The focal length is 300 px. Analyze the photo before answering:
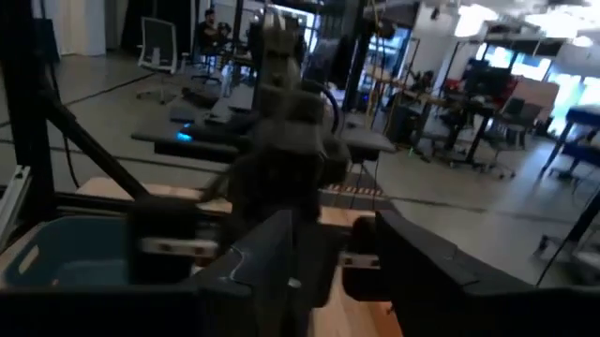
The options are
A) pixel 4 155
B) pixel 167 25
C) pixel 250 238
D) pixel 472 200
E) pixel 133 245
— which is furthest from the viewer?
pixel 167 25

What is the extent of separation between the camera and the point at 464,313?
0.189 ft

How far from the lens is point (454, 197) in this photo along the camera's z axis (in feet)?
10.928

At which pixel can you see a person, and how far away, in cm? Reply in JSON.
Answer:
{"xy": [208, 23], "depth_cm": 407.5}

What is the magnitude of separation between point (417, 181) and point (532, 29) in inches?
119.73

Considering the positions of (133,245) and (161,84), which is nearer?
(133,245)

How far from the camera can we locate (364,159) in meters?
0.975

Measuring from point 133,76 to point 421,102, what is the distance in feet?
14.956

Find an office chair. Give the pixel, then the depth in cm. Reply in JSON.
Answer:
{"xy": [158, 42], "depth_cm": 370.7}

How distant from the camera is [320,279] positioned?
0.593 feet

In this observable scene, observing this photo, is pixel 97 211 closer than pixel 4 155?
Yes

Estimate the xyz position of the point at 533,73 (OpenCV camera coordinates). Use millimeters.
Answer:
(3443, -1448, 4494)

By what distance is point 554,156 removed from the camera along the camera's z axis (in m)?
4.675

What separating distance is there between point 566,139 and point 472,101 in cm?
178.2

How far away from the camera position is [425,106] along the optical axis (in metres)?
4.626

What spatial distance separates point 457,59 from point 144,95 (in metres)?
4.765

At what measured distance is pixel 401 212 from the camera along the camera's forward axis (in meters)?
2.743

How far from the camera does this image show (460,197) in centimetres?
333.8

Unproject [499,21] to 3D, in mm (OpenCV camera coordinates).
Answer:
(2928, -2216, 4496)
